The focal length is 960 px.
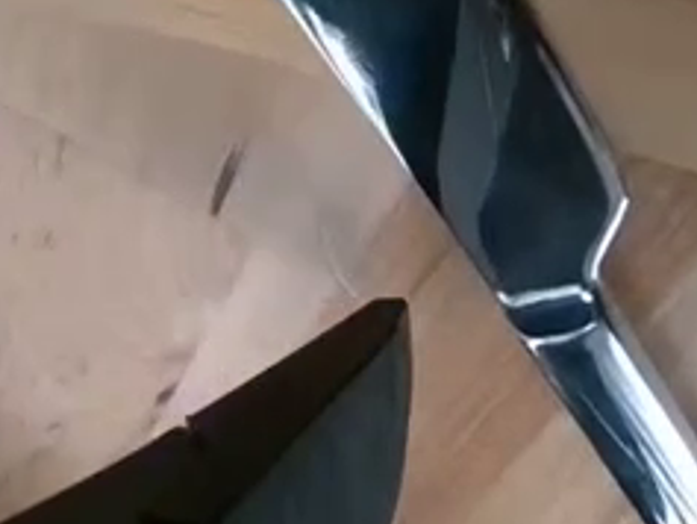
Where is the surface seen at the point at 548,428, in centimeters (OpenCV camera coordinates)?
(2.6, 2.1, 12.3)

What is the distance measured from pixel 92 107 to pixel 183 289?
26mm

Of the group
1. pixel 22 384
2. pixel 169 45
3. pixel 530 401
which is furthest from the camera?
pixel 22 384

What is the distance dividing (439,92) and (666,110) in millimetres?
21

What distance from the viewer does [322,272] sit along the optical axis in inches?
4.52

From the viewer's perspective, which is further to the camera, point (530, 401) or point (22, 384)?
point (22, 384)

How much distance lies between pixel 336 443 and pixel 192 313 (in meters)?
0.048

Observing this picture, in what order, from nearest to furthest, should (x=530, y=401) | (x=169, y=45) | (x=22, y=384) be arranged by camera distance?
(x=169, y=45), (x=530, y=401), (x=22, y=384)

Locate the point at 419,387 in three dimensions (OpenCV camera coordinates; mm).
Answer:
(10, 16, 125)

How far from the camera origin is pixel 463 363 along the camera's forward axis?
11.9 centimetres

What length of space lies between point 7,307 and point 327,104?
0.057m

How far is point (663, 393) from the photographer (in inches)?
4.29

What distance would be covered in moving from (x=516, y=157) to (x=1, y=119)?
58 mm

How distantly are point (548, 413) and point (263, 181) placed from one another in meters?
0.046

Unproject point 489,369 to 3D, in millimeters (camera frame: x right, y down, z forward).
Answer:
(18, 13, 118)

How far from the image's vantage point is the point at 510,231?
0.316ft

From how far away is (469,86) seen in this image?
87 millimetres

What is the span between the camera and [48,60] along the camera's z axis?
0.106 metres

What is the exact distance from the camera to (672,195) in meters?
0.093

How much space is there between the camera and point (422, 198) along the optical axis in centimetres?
10.3

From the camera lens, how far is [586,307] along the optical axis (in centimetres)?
10.0

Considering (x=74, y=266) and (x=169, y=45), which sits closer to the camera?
(x=169, y=45)
